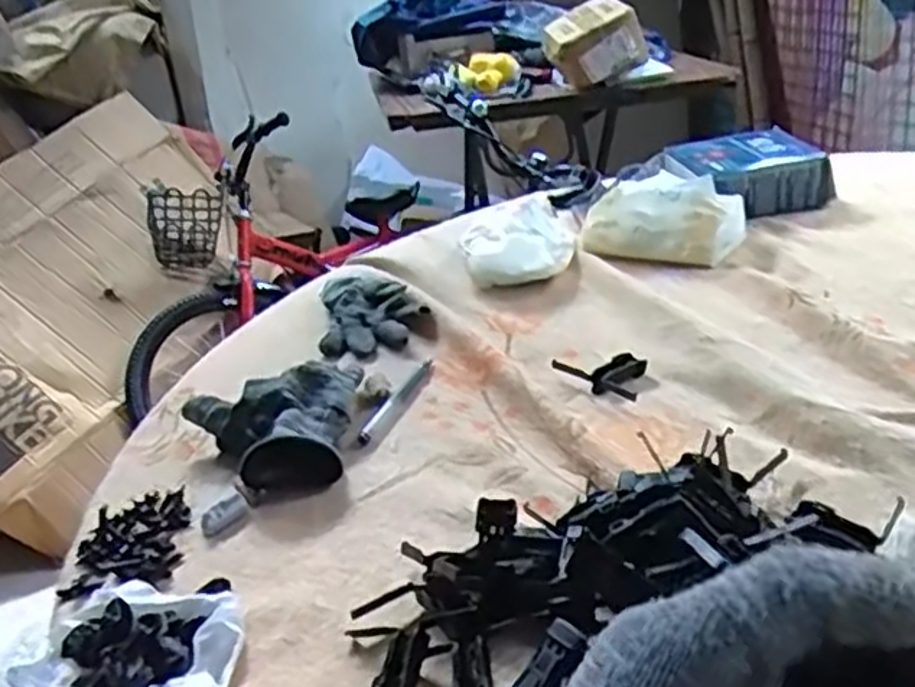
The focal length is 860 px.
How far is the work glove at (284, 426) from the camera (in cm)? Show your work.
Edge pixels: (181, 415), (352, 415)
Actual size across the view ≈ 11.7 cm
Apparent size = 352 - 181 = 171 px
Distance from the camera = focal length * actual size / apparent size = 860 * 11.7 / 171 = 58.8 cm
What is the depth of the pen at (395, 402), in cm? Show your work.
Edge pixels: (432, 360), (358, 442)
Actual size across the view ≈ 8.5 cm
Apparent size = sqrt((432 - 358)^2 + (442 - 360)^2) = 110 px
Distance from the camera = focal length * actual size / apparent size = 860 * 8.5 / 110 = 66.5 cm
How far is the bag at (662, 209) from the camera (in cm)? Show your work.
Edge pixels: (584, 215), (746, 232)
Actual size across the view ≈ 16.0 cm
Apparent size = sqrt((746 - 584)^2 + (232 - 215)^2) = 163 px
Distance from the camera = focal length * actual size / apparent size = 860 * 16.0 / 163 = 84.4 cm
